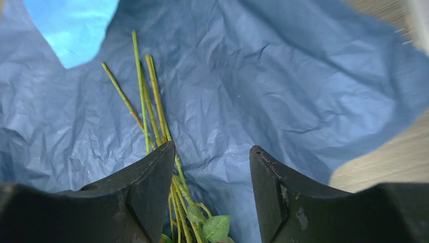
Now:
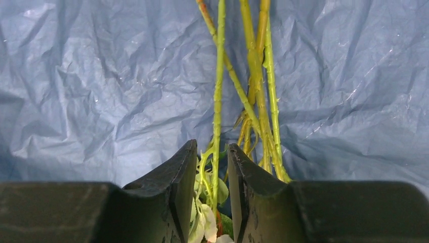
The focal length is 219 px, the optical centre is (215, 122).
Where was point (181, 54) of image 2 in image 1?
[132, 142]
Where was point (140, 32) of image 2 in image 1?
[111, 134]
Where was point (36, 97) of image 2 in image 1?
[56, 173]
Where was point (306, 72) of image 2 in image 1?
[188, 144]
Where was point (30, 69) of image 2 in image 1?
[55, 159]
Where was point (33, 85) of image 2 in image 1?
[55, 167]
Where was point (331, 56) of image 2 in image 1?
[197, 135]
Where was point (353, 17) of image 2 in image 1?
[201, 118]
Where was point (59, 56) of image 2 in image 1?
[71, 150]
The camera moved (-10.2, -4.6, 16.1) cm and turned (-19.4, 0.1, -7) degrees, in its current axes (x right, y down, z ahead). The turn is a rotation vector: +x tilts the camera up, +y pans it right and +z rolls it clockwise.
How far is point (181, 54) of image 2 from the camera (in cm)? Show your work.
Match in image 1: (132, 142)
Lens distortion: small
Without the rotation = (132, 142) rotated by (19.4, -0.1, 7) degrees = (131, 56)
Disparity in x = 131 − 181 = -50 px
Pixels from centre = 131 − 215 = -84 px
Depth = (focal length × move right − pixels from centre × move ahead) ÷ disparity = (219 × (-10.2) − (-84) × 16.1) ÷ (-50) = (-2233.8 − (-1352.4)) ÷ (-50) = -881.4 ÷ (-50) = 17.6 cm
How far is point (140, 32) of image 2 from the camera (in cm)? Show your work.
Match in image 1: (111, 134)
Lens distortion: small
Without the rotation = (111, 134) rotated by (19.4, -0.1, 7) degrees = (109, 44)
Disparity in x = 109 − 140 = -31 px
Pixels from centre = 109 − 215 = -106 px
Depth = (focal length × move right − pixels from centre × move ahead) ÷ disparity = (219 × (-10.2) − (-106) × 16.1) ÷ (-31) = (-2233.8 − (-1706.6)) ÷ (-31) = -527.2 ÷ (-31) = 17.0 cm
